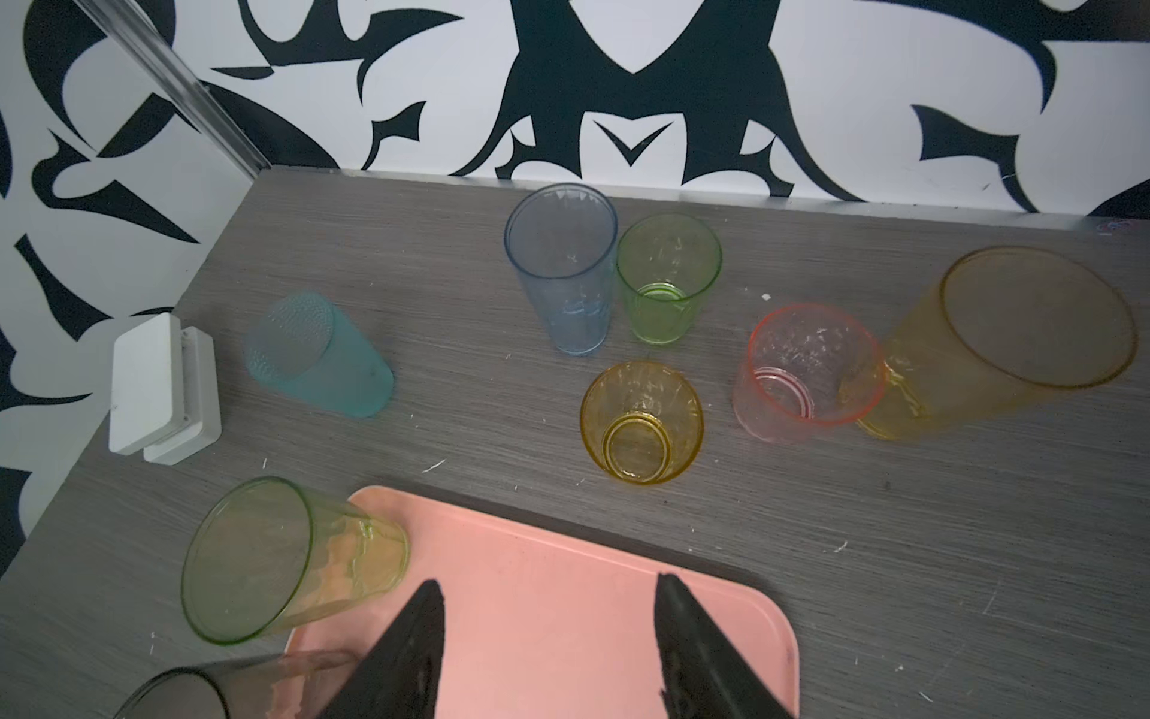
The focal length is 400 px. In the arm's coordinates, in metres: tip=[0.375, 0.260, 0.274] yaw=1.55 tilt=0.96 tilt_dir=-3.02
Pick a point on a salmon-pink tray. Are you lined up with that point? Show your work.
Salmon-pink tray: at (548, 600)
Going straight down, the gripper lands at: (612, 585)
Gap right in the image ~ -0.051 m
Gap up in the image ~ -0.009 m
Image right, in the arm's axes = (cos(yaw), sin(yaw)) = (cos(1.55), sin(1.55)) = (0.021, 1.000)
Image up, in the arm's axes = (-sin(yaw), cos(yaw)) = (-1.000, 0.021)
Move = gap right * image right + gap up * image up = -0.051 * (0.021, 1.000) + (-0.009) * (-1.000, 0.021) = (0.008, -0.051) m
New position = tip + move = (0.375, 0.260) + (0.008, -0.051) = (0.383, 0.209) m
Distance to move = sqrt(0.008**2 + (-0.051)**2) = 0.052 m
Lined up (within 0.02 m)? 0.052 >= 0.02, so no
